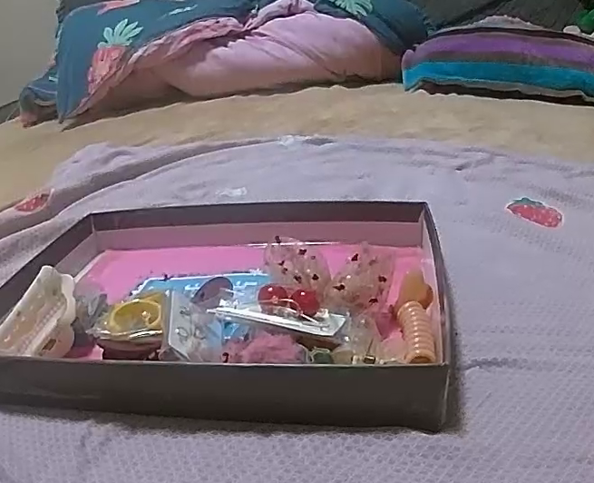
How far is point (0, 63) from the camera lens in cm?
254.3

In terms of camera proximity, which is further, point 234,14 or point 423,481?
point 234,14

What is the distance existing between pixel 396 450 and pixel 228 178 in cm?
45.7

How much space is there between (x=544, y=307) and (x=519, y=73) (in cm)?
97.6

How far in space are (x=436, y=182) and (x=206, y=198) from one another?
0.248 meters

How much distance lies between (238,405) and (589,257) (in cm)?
31.9

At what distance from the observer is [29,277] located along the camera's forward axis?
0.404 m

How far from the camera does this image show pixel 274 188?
60.3 centimetres

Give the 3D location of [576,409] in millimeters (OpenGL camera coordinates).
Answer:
(148, -80, -256)

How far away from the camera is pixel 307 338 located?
283mm

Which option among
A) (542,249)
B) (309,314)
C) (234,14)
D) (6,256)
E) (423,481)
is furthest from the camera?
(234,14)

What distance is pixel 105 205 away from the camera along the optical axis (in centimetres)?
61.0

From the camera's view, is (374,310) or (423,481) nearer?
(423,481)

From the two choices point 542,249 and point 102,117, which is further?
point 102,117

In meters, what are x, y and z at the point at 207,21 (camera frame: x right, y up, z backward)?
(-0.217, 0.576, -1.347)

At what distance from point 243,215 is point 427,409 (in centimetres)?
26.8

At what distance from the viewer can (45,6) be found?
7.826 feet

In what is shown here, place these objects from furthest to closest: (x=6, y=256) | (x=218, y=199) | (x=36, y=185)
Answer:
(x=36, y=185), (x=218, y=199), (x=6, y=256)

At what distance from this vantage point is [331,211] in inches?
18.27

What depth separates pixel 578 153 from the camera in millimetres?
745

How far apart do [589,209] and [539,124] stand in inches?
18.51

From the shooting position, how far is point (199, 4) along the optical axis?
1.395m

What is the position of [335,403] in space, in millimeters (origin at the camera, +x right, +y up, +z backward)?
(19, -77, -260)
